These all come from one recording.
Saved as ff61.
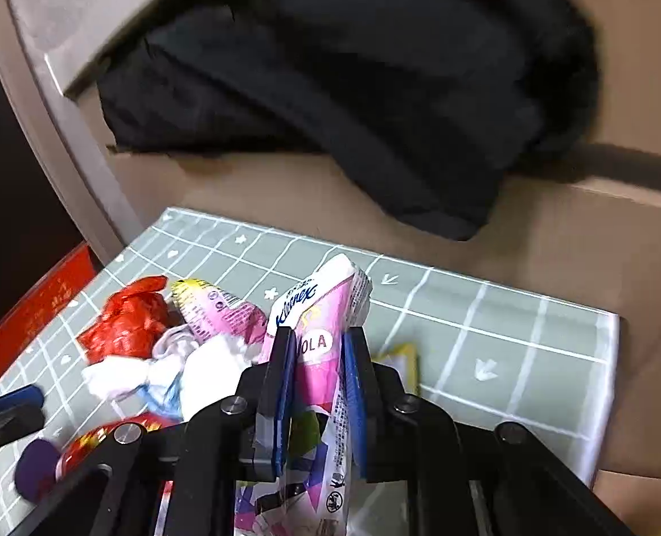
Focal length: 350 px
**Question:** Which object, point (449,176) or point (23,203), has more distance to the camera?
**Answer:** point (23,203)

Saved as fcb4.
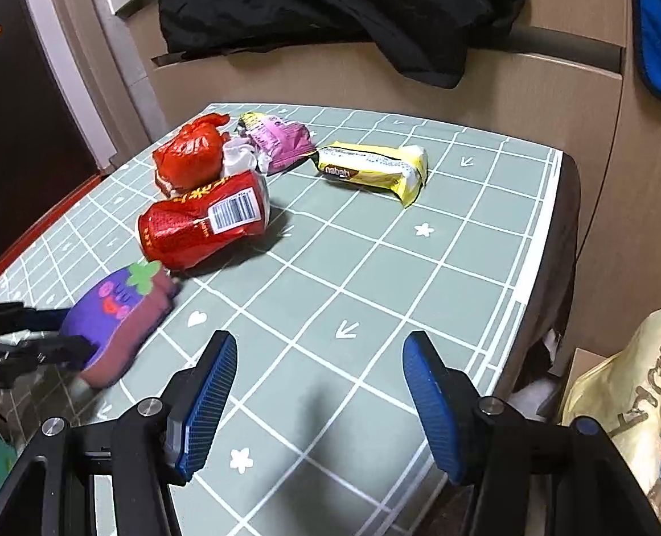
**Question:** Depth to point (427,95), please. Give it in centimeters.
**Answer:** about 34.9 centimeters

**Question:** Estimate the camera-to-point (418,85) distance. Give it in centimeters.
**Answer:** about 34.6 centimeters

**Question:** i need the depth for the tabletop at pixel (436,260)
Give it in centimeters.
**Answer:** about 23.0 centimeters

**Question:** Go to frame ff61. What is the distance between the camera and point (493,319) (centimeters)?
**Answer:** about 22.4 centimeters

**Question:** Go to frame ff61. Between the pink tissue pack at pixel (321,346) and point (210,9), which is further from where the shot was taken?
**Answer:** point (210,9)

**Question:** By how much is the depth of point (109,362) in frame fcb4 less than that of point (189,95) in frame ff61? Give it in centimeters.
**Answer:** 8.4 centimeters

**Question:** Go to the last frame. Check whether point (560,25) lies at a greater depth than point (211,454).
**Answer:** yes

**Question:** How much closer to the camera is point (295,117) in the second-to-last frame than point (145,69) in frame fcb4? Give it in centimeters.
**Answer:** 45.7 centimeters

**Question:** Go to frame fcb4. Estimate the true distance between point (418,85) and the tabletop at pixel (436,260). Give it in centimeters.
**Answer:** about 23.2 centimeters

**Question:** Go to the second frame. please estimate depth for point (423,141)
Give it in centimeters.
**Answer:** about 33.2 centimeters

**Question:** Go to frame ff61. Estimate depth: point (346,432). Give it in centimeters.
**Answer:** about 9.9 centimeters

